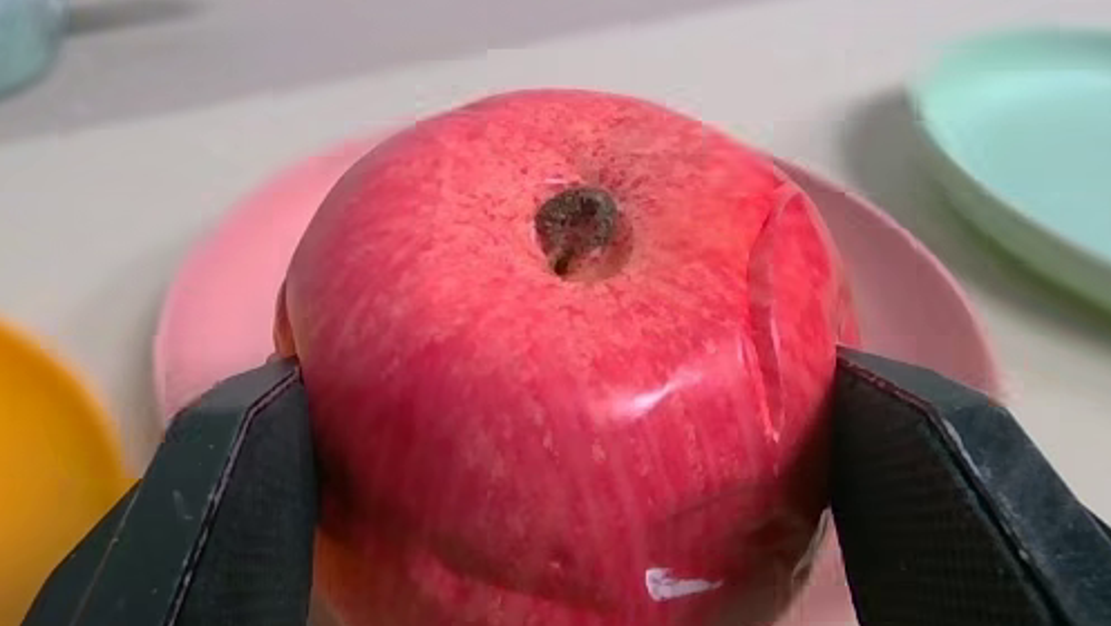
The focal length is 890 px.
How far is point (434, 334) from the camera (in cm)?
8.8
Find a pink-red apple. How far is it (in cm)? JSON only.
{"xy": [568, 387], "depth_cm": 8.4}
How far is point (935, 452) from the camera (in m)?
0.073
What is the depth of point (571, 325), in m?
0.088
